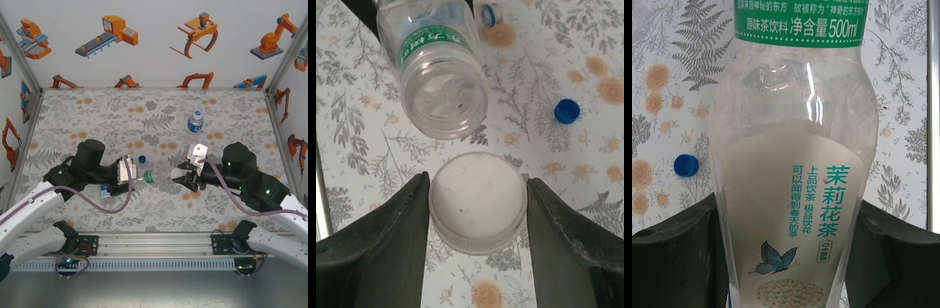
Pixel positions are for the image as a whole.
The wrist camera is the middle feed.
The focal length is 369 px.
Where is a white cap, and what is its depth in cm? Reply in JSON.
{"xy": [477, 198], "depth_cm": 14.7}
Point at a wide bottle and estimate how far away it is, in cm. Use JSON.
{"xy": [433, 65], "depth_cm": 17.0}
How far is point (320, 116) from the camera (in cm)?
42.9
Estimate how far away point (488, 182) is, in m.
0.147
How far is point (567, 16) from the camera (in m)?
0.537
